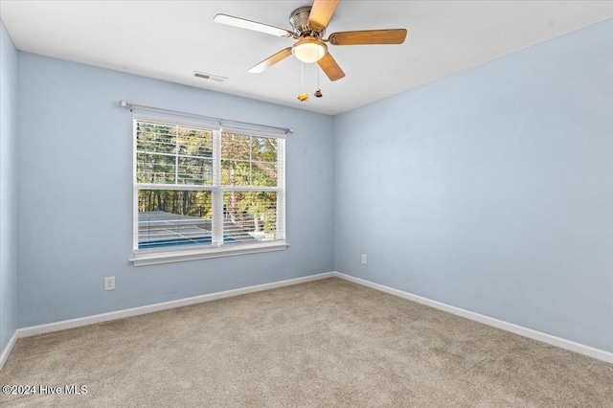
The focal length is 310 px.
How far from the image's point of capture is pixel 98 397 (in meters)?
1.89

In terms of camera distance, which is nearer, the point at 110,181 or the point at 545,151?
the point at 545,151

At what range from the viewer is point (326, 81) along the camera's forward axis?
11.3ft

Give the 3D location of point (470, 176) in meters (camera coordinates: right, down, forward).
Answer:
(1.65, -0.27, 3.16)

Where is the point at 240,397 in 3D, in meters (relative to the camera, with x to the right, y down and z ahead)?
(-0.40, 1.17, 1.90)

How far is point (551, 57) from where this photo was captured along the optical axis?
2.58m

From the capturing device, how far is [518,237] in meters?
2.78

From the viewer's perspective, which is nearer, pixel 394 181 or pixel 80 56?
pixel 80 56

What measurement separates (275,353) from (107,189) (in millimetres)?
2276

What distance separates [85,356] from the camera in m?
2.38

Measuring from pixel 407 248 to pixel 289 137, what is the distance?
2.16 metres

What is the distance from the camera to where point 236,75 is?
329 centimetres

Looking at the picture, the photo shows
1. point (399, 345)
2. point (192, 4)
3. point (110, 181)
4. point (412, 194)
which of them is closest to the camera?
point (192, 4)

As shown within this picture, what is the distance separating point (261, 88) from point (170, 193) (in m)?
1.60

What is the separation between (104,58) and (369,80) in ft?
8.53

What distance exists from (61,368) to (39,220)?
1339 millimetres

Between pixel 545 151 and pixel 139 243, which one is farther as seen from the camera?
pixel 139 243

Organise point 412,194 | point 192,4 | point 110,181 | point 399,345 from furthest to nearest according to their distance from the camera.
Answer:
point 412,194 → point 110,181 → point 399,345 → point 192,4

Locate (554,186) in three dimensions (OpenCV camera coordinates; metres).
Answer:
(2.02, -0.14, 2.57)

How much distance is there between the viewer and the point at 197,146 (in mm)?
3689

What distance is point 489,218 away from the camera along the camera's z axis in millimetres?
2990

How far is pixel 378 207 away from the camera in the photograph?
4.17 metres

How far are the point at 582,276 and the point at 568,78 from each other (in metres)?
1.56
